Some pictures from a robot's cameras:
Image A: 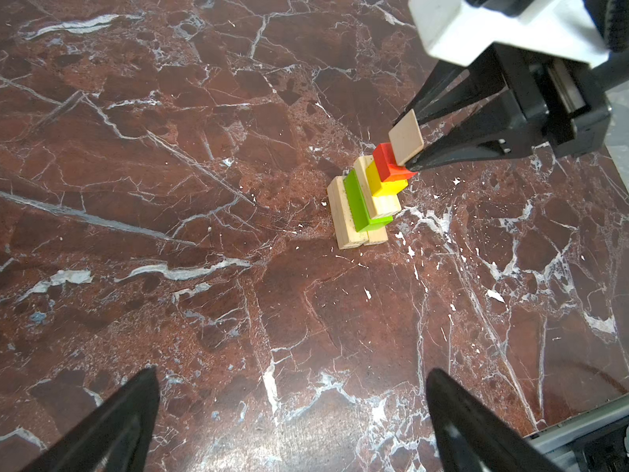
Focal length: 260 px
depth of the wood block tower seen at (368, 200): 27 cm
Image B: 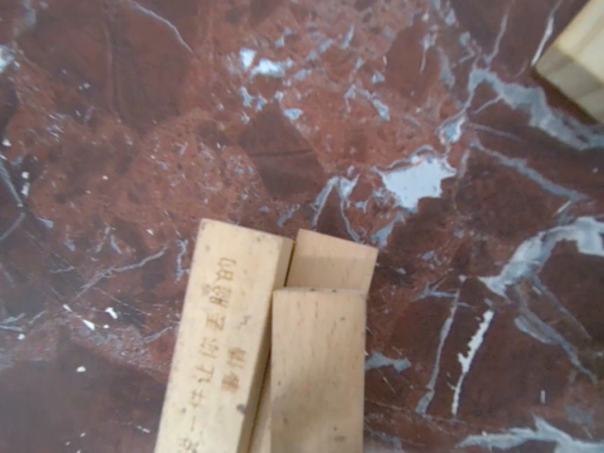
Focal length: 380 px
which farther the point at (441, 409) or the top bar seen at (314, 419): the point at (441, 409)
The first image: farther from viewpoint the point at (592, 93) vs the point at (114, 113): the point at (114, 113)
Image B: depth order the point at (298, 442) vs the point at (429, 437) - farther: the point at (429, 437)
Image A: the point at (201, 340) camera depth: 25 cm
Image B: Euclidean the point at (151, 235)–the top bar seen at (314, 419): 9 cm
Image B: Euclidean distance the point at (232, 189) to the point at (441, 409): 10 cm
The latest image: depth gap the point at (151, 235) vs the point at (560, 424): 3 cm
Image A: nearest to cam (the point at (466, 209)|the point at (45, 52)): the point at (45, 52)
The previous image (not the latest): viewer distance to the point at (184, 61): 32 cm
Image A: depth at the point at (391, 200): 27 cm
